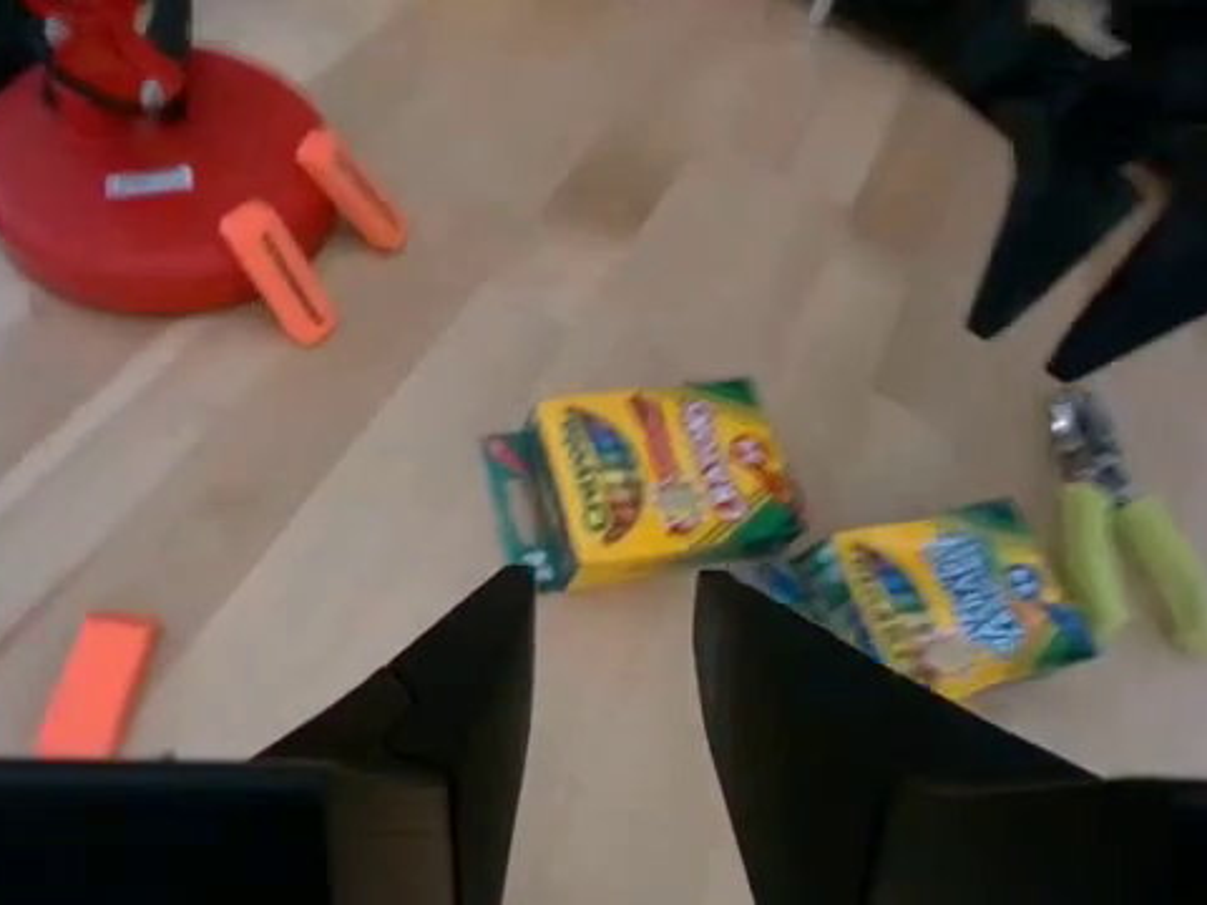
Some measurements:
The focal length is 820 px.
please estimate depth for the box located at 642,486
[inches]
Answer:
12.3 in from the camera.
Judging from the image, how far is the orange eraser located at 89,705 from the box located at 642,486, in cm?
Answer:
Close to 20.1 cm.
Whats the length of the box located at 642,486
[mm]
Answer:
Maybe 117 mm.
